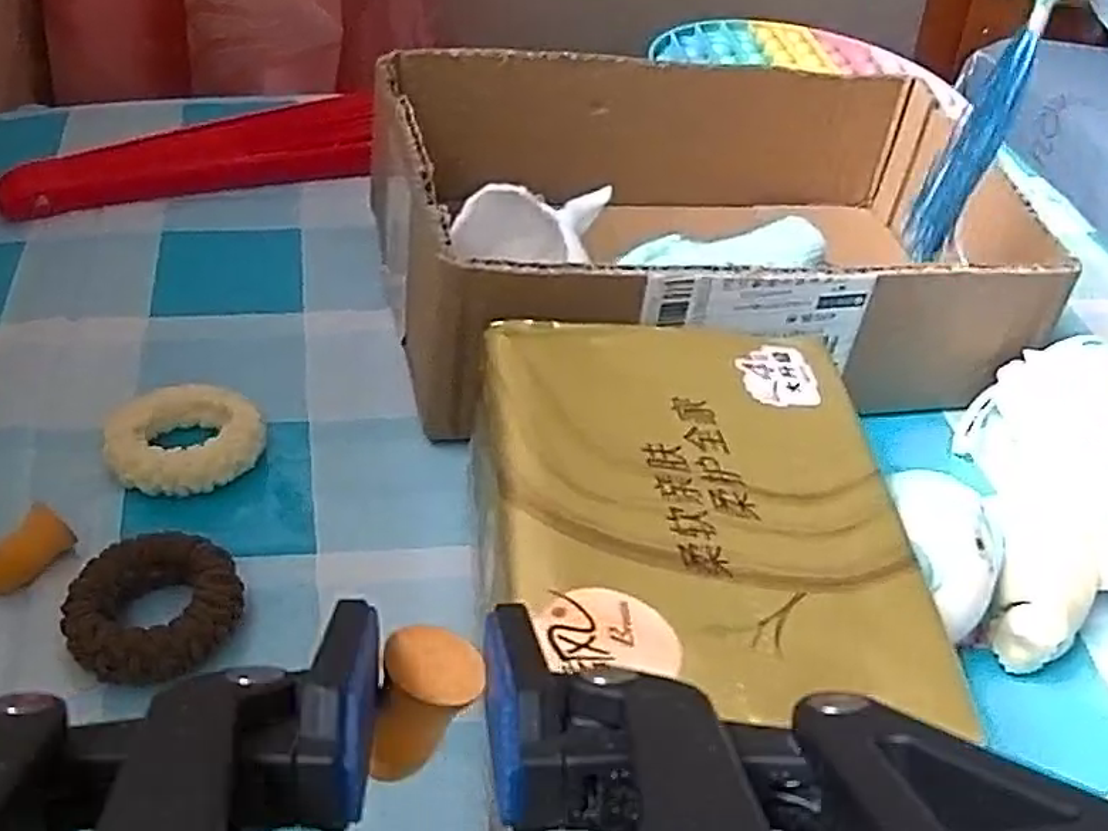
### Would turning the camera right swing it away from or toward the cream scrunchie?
away from

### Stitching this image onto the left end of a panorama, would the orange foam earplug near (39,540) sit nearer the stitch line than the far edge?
no

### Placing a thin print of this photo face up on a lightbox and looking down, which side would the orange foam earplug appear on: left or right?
left

